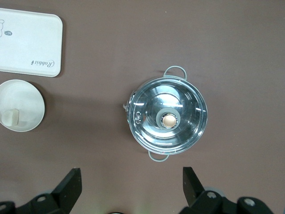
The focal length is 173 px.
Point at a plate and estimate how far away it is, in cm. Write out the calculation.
Location: (29, 96)
Opposite edges: (22, 80), (22, 131)
Span in the image = 131 - 80 = 51 px
Physical span ≈ 19.7 cm
Depth = focal length * physical span / span in the image = 173 * 19.7 / 51 = 66.8 cm
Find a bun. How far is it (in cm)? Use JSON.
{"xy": [10, 117], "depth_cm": 65.4}
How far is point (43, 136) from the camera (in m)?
0.681
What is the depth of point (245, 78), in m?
0.631
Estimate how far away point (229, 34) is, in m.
0.611
